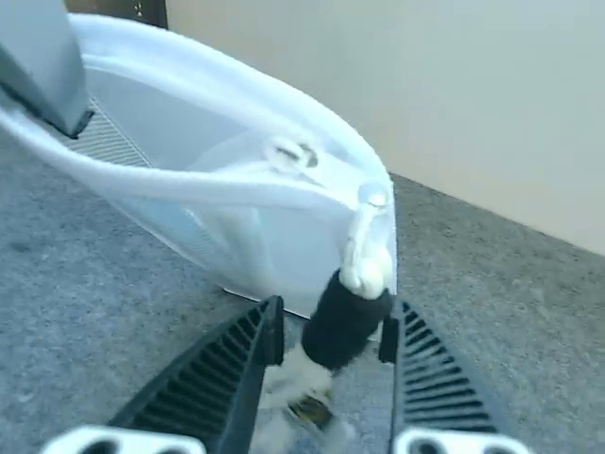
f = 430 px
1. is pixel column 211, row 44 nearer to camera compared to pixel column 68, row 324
no
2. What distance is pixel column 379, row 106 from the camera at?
47.4 centimetres
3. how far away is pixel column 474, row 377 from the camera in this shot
9.4 centimetres
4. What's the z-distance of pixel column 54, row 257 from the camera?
32.3 centimetres
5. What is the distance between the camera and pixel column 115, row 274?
31.2 centimetres
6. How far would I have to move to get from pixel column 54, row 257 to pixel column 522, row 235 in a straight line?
39.6 centimetres
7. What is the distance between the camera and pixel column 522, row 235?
39.5 centimetres
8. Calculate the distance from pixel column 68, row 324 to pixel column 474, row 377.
26.1 centimetres
